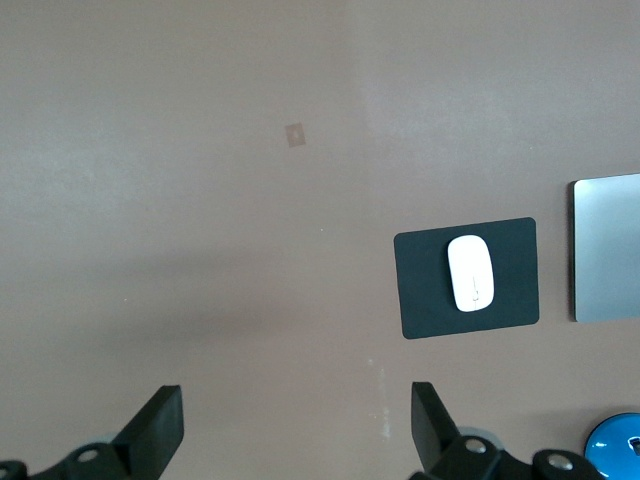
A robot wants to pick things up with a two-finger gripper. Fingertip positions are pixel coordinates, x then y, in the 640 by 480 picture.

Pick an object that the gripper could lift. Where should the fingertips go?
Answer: [[442, 277], [495, 266]]

